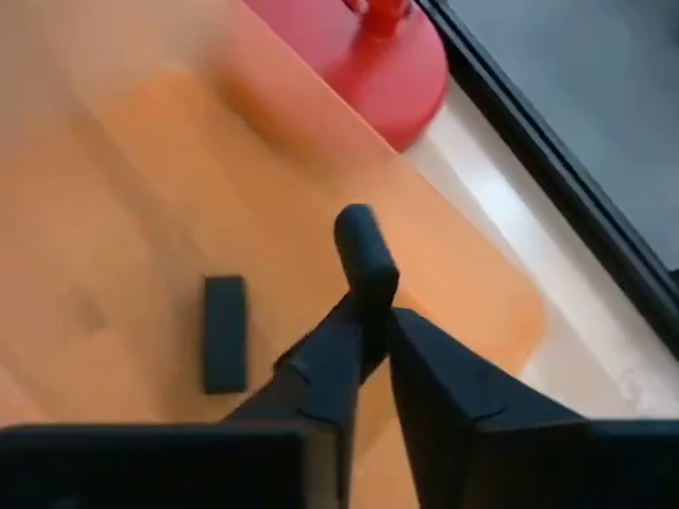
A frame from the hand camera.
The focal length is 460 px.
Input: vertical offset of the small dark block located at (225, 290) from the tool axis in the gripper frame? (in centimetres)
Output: down by 3.6
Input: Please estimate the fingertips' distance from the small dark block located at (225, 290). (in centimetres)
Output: 12.1
